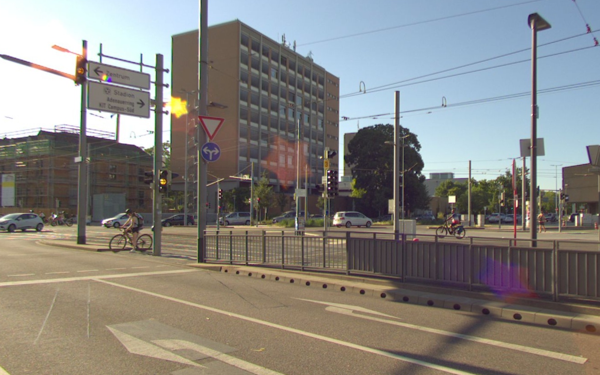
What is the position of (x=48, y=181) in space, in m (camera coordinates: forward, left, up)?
(71.89, 37.66, 0.88)

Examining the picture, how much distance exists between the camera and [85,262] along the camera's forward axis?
14036 mm

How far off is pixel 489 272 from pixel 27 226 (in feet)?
131

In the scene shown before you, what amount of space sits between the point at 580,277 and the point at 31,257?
15820 mm

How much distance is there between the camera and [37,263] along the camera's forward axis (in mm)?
13270

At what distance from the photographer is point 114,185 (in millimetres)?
80130

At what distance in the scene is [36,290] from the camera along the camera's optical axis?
31.7 feet

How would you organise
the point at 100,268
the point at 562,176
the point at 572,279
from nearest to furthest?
1. the point at 572,279
2. the point at 100,268
3. the point at 562,176

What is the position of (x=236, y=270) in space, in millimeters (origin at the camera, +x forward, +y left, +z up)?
(11559, 1571, -2051)

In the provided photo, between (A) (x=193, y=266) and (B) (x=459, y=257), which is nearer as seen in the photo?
(B) (x=459, y=257)

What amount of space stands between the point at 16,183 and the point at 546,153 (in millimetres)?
78731

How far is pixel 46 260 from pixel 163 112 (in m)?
5.98

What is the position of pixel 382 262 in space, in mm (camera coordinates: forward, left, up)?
(9169, -1698, -1503)

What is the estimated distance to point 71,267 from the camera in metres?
12.7

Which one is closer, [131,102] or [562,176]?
[131,102]

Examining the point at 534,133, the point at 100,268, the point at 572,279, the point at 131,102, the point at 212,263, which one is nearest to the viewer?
the point at 572,279

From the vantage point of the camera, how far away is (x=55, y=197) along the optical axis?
71442 mm

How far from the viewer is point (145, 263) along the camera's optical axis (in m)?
13.8

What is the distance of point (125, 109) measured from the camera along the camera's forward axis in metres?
15.7

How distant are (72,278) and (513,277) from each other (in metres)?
9.24

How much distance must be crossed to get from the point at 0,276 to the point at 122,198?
6409 cm

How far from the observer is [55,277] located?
1048 centimetres

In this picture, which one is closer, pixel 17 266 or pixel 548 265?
pixel 548 265
